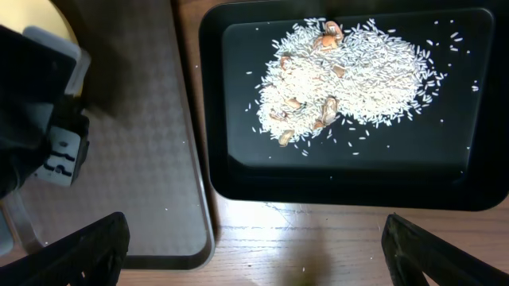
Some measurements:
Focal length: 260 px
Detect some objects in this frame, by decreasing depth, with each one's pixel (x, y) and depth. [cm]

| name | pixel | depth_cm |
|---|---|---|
| gray baking tray | [141, 164] | 32.0 |
| brown nut | [285, 137] | 27.7 |
| brown nut | [281, 116] | 27.0 |
| brown nut | [293, 103] | 26.7 |
| brown nut | [329, 110] | 26.0 |
| black rectangular tray | [453, 156] | 25.7 |
| brown nut | [339, 71] | 25.1 |
| white rice pile | [375, 77] | 24.7 |
| brown nut | [327, 40] | 24.4 |
| brown nut | [332, 28] | 24.3 |

